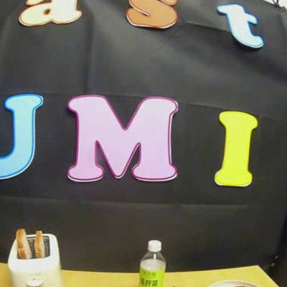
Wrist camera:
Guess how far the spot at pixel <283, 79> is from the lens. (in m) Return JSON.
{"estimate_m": 0.934}
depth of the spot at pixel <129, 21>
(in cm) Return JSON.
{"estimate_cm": 83.3}
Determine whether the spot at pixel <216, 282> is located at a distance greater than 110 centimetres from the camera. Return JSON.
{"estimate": false}
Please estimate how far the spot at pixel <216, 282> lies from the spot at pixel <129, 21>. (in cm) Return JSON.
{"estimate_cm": 105.0}
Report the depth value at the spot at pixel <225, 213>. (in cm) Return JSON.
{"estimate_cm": 84.6}
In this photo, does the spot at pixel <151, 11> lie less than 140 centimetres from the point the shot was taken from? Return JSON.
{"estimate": true}
